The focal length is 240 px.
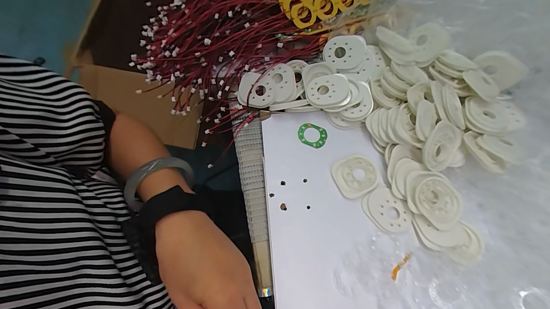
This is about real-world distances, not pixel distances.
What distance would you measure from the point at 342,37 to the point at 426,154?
0.187m

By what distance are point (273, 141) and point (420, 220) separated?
0.201 meters

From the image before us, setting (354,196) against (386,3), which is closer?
(354,196)

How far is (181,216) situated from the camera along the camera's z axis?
0.684 ft

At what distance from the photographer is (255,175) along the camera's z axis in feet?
1.061

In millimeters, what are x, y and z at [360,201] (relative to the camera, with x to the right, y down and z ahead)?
(104, 58, 290)

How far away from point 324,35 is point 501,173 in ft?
0.933

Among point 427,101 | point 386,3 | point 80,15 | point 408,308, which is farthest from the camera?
point 80,15

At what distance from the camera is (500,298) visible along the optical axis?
25.1cm

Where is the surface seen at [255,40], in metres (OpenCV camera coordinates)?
(-0.027, -0.164, 0.338)

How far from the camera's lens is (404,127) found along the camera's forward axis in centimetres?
28.7

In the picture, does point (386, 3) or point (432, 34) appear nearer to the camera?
point (432, 34)

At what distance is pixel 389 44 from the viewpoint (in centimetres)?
32.5

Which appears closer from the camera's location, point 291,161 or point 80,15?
point 291,161

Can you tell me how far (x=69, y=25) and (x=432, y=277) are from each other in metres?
1.123

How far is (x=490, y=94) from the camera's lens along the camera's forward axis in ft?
0.960

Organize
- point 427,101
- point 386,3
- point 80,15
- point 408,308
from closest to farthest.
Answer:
point 408,308
point 427,101
point 386,3
point 80,15

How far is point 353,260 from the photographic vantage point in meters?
0.266

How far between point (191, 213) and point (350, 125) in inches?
9.02

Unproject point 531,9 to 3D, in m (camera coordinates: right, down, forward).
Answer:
(0.312, -0.176, 0.287)

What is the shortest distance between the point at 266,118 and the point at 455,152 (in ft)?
0.782

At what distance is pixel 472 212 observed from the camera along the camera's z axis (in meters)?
0.289

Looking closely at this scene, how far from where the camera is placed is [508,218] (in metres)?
0.281
